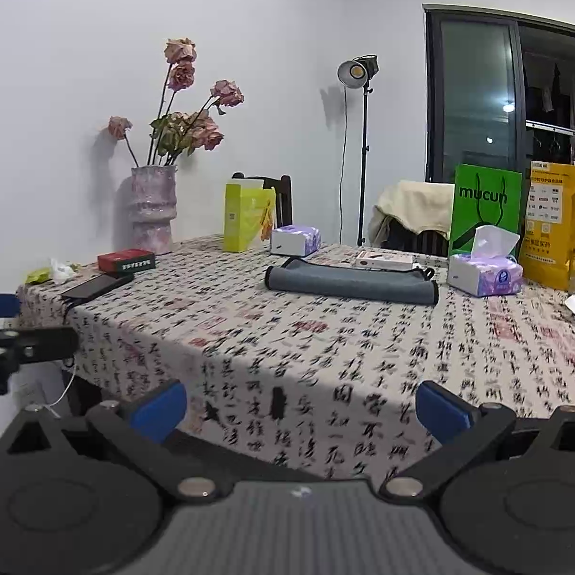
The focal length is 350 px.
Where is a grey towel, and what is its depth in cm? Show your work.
Location: (297, 275)
Endpoints: (266, 272), (437, 288)
Span in pixels = √((437 − 266)² + (288 − 272)²) = 172 px
Real span ≈ 29.5 cm
Distance from the camera = focal length × real span / span in pixels = 350 × 29.5 / 172 = 60.0 cm
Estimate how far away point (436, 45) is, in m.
1.888
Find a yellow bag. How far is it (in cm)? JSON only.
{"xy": [561, 193], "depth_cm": 66.1}
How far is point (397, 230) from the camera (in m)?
1.720
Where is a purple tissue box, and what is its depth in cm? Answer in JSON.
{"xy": [294, 241], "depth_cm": 89.5}
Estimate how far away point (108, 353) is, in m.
0.479
